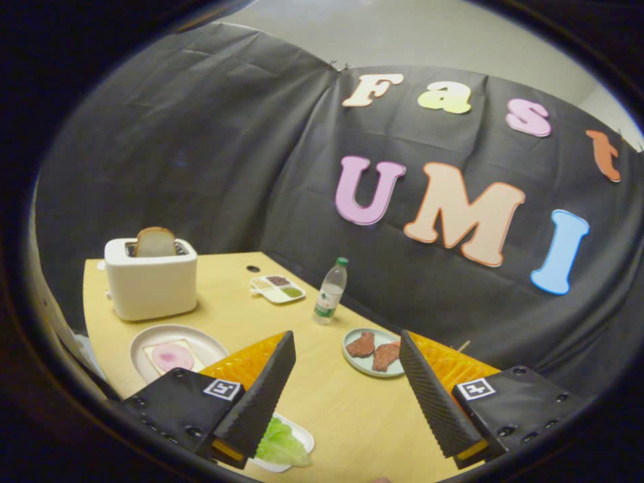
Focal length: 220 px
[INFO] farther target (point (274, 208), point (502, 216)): point (274, 208)
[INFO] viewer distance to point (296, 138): 1032 mm
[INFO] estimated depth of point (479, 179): 545 mm
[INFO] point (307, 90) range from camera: 950 mm
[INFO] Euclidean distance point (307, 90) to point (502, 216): 1184 mm
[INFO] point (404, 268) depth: 720 mm
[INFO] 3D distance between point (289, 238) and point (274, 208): 193 mm
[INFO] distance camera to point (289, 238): 1050 mm
